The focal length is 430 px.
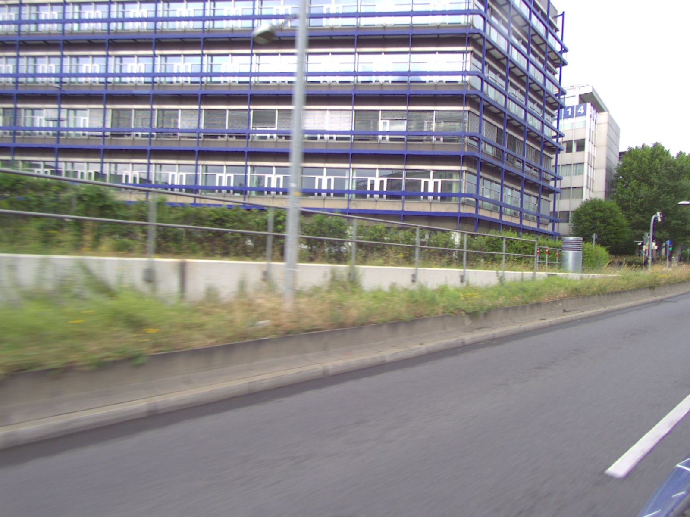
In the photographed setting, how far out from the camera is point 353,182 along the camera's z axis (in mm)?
29119

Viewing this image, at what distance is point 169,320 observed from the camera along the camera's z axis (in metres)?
5.10

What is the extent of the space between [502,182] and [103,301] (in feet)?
95.9

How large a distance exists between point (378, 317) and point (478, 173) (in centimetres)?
2303

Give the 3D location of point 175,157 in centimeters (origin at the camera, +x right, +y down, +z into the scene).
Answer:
(-1213, -701, 3064)

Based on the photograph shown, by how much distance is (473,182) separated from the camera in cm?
3194

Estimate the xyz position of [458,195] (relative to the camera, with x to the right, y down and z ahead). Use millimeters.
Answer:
(7471, -3980, 28165)

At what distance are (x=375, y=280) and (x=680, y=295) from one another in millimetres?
14663

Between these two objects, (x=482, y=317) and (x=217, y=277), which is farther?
(x=482, y=317)

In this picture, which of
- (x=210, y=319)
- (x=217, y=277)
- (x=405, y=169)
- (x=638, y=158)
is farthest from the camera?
(x=638, y=158)

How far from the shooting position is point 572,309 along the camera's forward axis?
11374mm

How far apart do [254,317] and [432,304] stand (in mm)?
3571

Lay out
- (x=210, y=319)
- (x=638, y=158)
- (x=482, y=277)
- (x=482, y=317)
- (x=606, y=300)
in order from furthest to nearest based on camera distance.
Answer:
(x=638, y=158), (x=606, y=300), (x=482, y=277), (x=482, y=317), (x=210, y=319)

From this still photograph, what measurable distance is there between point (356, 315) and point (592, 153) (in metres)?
66.5

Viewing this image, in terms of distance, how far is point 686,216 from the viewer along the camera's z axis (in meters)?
52.6

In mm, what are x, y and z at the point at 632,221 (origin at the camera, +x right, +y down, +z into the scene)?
(40869, -5046, 60693)

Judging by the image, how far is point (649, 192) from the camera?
54088mm

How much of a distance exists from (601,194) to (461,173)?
47.6 meters

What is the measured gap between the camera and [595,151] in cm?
6230

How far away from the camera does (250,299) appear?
656 cm

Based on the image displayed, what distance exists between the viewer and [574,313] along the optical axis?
10.4 metres

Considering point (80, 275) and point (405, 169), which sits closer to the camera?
point (80, 275)

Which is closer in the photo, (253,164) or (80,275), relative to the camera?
(80,275)
